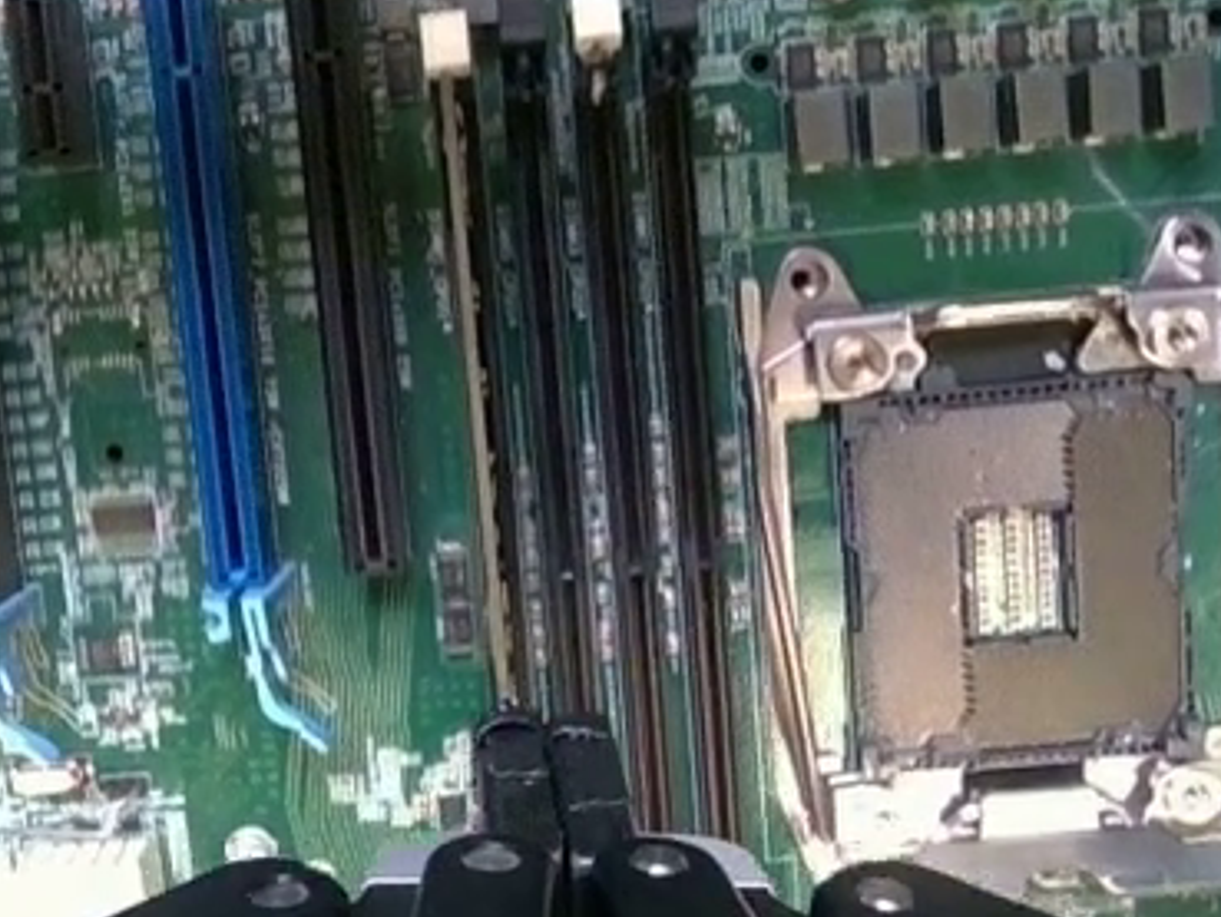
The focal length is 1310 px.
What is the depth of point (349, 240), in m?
0.189
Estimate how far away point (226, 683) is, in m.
0.204
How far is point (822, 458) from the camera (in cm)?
19.4
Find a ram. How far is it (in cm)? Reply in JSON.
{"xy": [464, 369], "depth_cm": 19.5}
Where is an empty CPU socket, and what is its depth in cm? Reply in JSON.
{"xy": [1020, 564], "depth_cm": 19.5}
